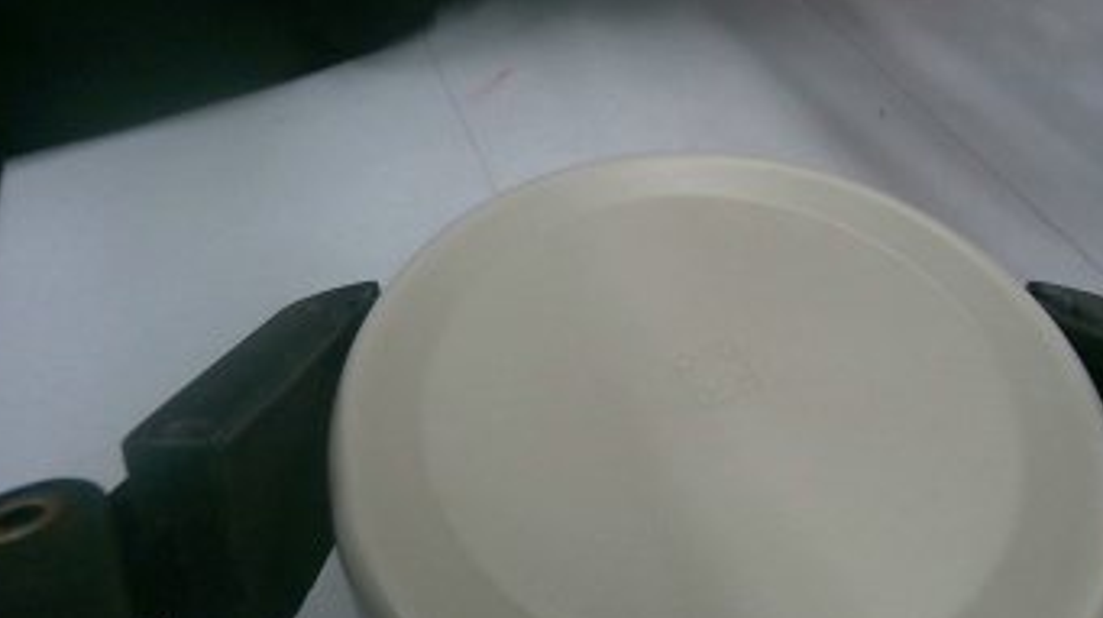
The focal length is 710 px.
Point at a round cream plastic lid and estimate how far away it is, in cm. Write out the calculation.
Position in the image: (722, 431)
Edge pixels: (338, 409), (1101, 409)
Span in pixels = 1101 - 338 = 763 px
Actual span ≈ 7.7 cm
Distance from the camera = focal length * actual span / span in pixels = 710 * 7.7 / 763 = 7.2 cm
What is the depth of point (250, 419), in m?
0.06
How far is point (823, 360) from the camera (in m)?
0.08
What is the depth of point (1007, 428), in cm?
7.1
